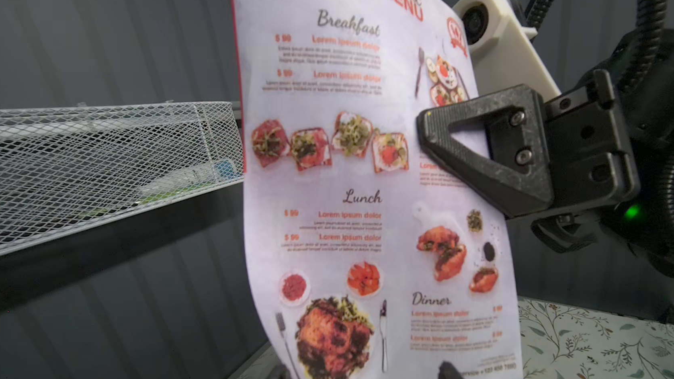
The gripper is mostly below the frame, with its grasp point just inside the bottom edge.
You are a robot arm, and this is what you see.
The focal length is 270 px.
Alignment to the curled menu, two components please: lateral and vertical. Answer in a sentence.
Relative to where the gripper currently aims, the curled menu lies 0.8 cm to the right and 2.1 cm up.
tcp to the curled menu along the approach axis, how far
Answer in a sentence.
The approach-axis offset between the TCP and the curled menu is 4.0 cm.
